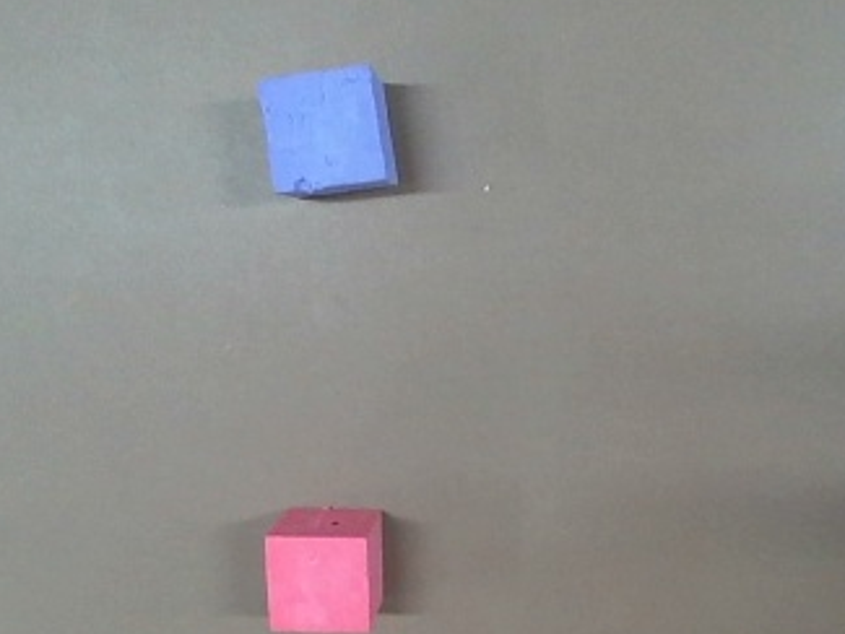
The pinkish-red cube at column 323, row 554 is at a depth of 0.58m.
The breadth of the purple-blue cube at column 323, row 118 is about 0.06m.
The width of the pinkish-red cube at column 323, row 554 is 0.07m.
